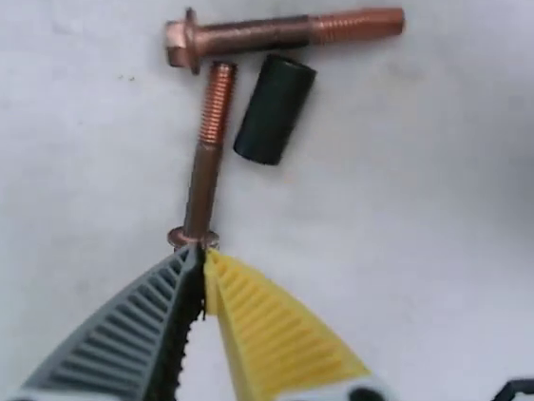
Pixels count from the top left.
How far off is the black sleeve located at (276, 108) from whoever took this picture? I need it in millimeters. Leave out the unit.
161
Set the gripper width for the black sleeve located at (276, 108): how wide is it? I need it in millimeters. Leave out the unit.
20
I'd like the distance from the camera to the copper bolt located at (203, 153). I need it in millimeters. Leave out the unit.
173
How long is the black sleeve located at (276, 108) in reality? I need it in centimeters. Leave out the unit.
4.1
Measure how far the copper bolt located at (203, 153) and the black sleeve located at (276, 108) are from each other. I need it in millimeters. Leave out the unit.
35
